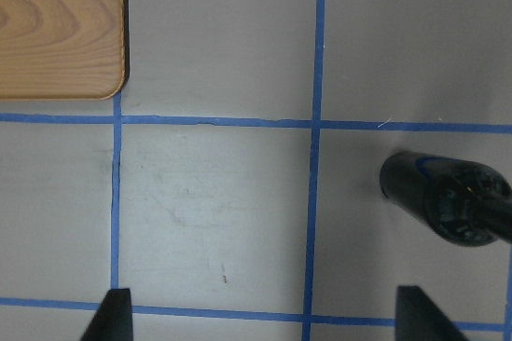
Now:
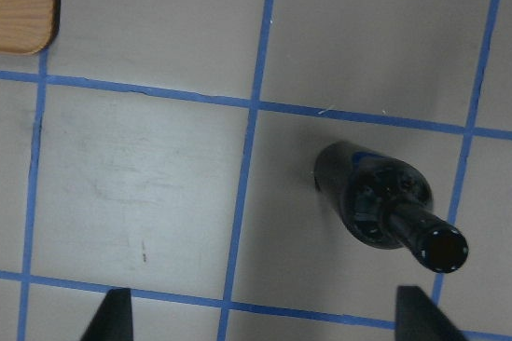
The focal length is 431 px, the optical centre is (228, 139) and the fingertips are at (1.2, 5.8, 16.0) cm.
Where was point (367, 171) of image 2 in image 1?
[446, 175]
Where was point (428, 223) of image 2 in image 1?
out of view
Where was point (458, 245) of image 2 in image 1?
out of view
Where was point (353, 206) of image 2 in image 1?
[438, 208]
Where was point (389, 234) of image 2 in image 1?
[480, 231]
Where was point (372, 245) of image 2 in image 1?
[460, 244]
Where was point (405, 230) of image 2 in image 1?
[501, 224]
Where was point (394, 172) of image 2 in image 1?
[471, 173]
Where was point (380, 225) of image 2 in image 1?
[470, 224]
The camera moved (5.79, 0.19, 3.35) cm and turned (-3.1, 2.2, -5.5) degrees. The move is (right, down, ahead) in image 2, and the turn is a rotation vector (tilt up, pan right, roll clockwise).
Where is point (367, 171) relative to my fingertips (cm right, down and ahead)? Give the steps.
Same point in image 1: (446, 175)
Lens distortion: small
Corrected for the turn = (446, 175) rotated by (3.1, -2.2, 5.5) degrees = (422, 171)
Disparity in x = 422 - 367 = 55 px
Pixels from centre = 422 - 228 = 194 px
Depth = (focal length * move right - pixels from centre * move ahead) / disparity = (431 * 5.79 - 194 * 3.35) / 55 = (2495.49 - 649.9) / 55 = 1845.59 / 55 = 33.6 cm
Right of the camera = (x - centre x) * depth / focal length = (367 - 228) * 33.6 / 431 = 10.8 cm
Down from the camera = (y - centre y) * depth / focal length = (171 - 139) * 33.6 / 431 = 2.5 cm
Offset = (right, down, depth) - fingertips = (10.8, 2.5, 33.6) - (1.2, 5.8, 16.0) = (9.6, -3.3, 17.6) cm
Between the fingers? no
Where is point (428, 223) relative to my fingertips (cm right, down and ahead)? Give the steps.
Same point in image 1: out of view, so can't triangulate
Estimated depth: about 25.4 cm
Right of the camera = (x - centre x) * depth / focal length = (428 - 228) * 25.4 / 431 = 11.8 cm
Down from the camera = (y - centre y) * depth / focal length = (223 - 139) * 25.4 / 431 = 5.0 cm
Offset = (right, down, depth) - fingertips = (11.8, 5.0, 25.4) - (1.2, 5.8, 16.0) = (10.6, -0.8, 9.4) cm
Between the fingers? no
